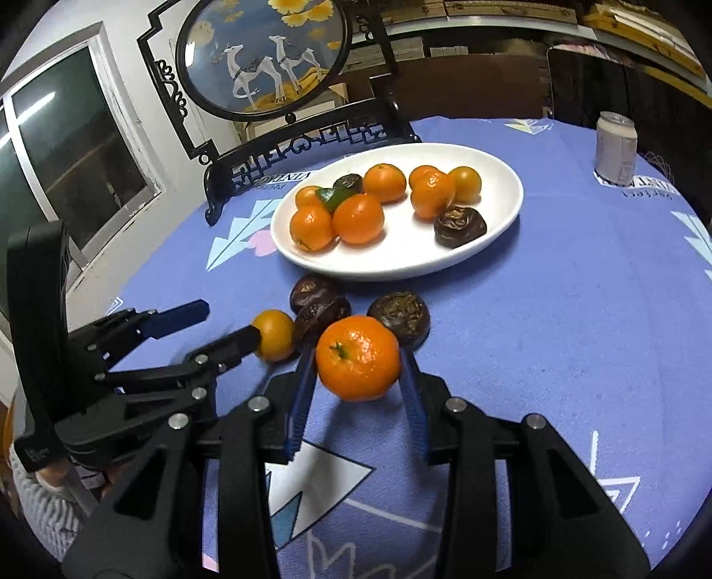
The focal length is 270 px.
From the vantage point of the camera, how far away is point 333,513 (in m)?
0.11

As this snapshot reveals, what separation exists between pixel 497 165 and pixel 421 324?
206 millimetres

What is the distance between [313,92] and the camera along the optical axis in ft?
1.21

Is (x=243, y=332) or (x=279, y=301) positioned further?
(x=279, y=301)

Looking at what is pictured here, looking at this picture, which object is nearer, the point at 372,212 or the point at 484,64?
the point at 372,212

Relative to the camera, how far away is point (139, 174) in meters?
0.97

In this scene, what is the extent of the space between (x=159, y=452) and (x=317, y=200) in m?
0.24

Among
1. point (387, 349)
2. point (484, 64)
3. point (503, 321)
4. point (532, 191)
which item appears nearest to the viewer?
point (387, 349)

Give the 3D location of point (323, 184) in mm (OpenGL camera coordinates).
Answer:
(-42, 126, -334)

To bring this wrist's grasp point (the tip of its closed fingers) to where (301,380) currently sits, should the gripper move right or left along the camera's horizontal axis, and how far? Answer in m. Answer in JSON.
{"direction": "left", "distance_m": 0.021}

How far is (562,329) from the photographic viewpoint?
14.1 centimetres

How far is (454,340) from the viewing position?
0.16 meters

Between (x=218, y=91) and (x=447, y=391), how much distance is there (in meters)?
0.52

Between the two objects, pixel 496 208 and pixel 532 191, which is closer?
pixel 496 208

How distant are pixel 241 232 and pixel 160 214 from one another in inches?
42.62

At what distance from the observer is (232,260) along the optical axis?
311 millimetres

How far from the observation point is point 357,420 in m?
0.15

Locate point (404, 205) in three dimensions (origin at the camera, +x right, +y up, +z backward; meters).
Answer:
(0.050, 0.080, -0.276)

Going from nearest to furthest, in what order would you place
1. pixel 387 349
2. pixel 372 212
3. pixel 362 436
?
pixel 387 349 → pixel 362 436 → pixel 372 212

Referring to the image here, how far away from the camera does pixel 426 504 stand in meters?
0.10

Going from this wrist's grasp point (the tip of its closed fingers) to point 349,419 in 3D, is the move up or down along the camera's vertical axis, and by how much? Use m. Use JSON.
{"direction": "down", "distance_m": 0.044}

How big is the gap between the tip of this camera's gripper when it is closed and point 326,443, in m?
0.06

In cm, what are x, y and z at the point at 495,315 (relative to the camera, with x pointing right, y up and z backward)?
(9.4, -2.2, -16.7)

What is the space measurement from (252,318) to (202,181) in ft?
4.39

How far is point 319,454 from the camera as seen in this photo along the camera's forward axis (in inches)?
5.32

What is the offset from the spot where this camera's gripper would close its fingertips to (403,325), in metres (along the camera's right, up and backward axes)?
(0.027, 0.011, -0.031)

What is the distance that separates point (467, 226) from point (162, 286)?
402 millimetres
